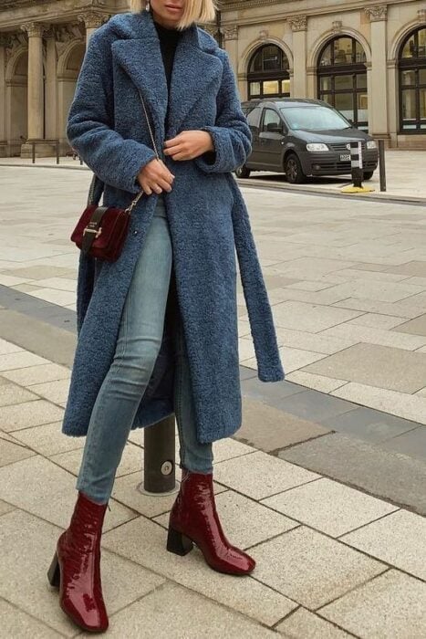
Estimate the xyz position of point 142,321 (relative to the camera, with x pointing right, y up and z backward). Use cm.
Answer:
(-20, -1, -231)

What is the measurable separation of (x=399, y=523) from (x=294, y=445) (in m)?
0.83

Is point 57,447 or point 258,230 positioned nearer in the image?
point 57,447

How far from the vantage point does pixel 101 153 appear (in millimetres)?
2348

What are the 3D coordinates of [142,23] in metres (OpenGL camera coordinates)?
(-0.21, 0.88, -2.45)

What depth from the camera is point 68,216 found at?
12.9 m

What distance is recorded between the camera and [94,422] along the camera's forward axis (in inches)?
91.2

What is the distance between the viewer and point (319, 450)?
348cm

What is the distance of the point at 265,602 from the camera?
7.39ft

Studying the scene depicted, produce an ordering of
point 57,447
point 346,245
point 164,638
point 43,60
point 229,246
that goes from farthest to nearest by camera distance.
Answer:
1. point 43,60
2. point 346,245
3. point 57,447
4. point 229,246
5. point 164,638

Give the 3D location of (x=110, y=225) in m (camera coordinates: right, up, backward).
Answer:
(-0.29, 0.27, -2.33)

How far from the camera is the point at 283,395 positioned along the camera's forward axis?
432 cm

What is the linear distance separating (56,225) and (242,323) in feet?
21.6

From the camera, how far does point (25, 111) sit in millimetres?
45031

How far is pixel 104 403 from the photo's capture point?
90.4 inches

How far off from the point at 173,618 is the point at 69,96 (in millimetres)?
42239

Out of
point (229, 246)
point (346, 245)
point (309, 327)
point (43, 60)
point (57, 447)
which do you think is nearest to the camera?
point (229, 246)

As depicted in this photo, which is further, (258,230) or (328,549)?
(258,230)

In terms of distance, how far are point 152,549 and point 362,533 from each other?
688mm

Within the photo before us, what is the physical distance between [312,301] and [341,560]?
4.18 m

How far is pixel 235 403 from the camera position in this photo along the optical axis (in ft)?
8.32

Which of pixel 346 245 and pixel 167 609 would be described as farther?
pixel 346 245

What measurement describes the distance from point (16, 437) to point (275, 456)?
114 cm
